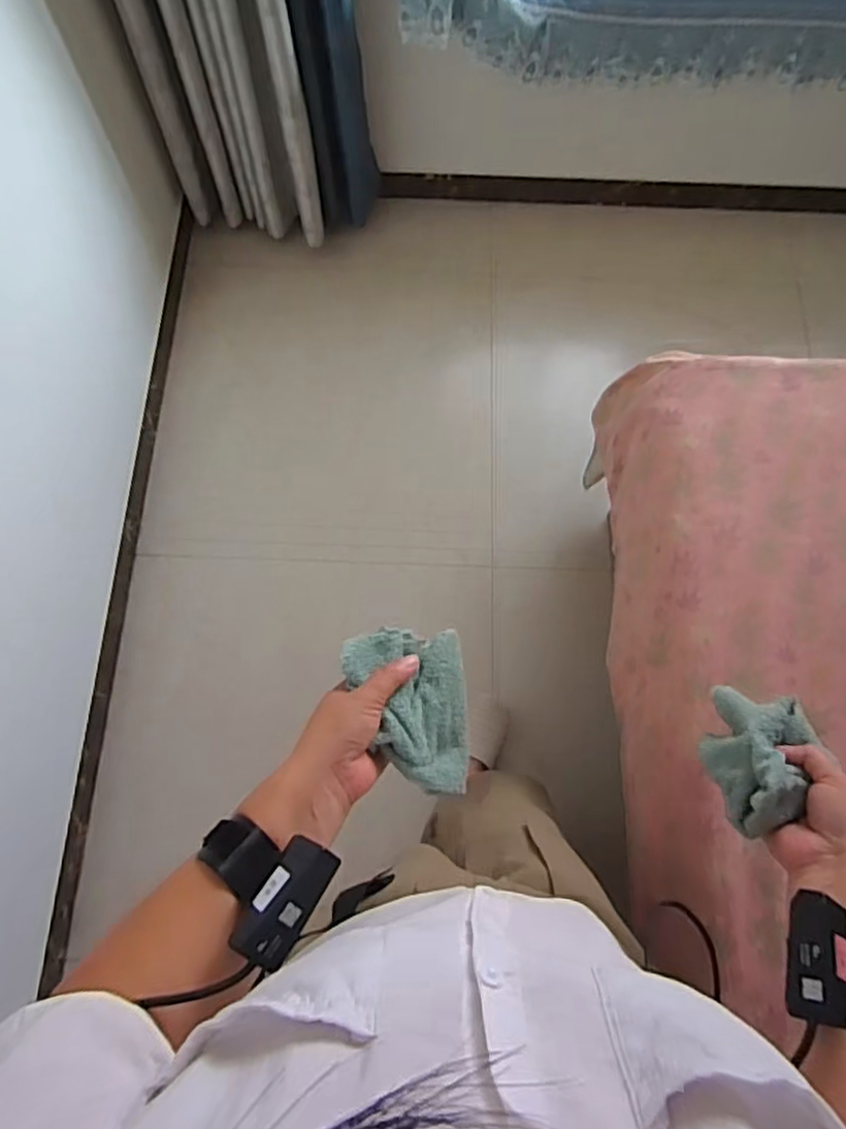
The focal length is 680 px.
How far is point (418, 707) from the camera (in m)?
0.51
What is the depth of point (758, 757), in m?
0.53
